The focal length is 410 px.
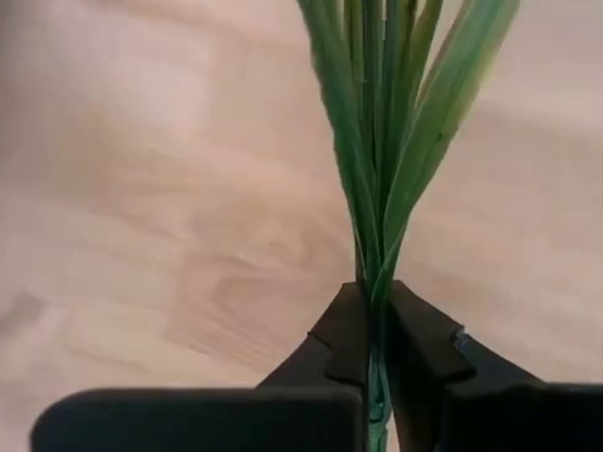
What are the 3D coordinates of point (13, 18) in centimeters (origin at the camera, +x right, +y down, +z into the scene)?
(-15.1, -10.9, 22.6)

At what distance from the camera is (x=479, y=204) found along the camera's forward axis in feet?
0.561

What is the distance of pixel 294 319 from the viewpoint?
0.637ft

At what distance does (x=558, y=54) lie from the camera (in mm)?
161

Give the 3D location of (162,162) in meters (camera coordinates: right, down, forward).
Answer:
(-0.068, -0.031, 0.208)

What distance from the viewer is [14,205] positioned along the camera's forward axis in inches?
9.11

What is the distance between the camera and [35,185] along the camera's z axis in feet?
0.747

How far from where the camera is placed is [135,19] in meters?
0.208

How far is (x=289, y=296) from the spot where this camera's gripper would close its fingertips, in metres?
0.090

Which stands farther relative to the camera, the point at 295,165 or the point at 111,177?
the point at 111,177

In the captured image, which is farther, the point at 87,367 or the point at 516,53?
the point at 87,367

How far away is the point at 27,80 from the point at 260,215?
0.148 meters

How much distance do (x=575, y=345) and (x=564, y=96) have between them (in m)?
0.106

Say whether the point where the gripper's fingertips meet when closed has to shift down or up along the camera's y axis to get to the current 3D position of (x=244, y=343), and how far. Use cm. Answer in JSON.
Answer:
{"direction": "down", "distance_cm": 3.7}

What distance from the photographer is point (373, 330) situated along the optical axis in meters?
0.087

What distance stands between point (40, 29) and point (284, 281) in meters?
0.184

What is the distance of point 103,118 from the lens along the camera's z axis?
21.5 centimetres

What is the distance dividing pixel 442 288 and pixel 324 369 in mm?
131

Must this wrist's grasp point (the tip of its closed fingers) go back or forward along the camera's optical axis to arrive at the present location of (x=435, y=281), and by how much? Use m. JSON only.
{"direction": "forward", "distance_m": 0.069}

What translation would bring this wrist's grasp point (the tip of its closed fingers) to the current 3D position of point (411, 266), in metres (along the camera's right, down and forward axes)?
(0.031, -0.002, 0.071)

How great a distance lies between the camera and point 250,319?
20.0 centimetres

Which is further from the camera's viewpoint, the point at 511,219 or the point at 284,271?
the point at 284,271

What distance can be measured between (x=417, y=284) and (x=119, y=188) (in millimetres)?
156

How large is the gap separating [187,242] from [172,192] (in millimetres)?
26

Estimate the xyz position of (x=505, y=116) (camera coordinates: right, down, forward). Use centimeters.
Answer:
(8.7, -4.7, 16.7)
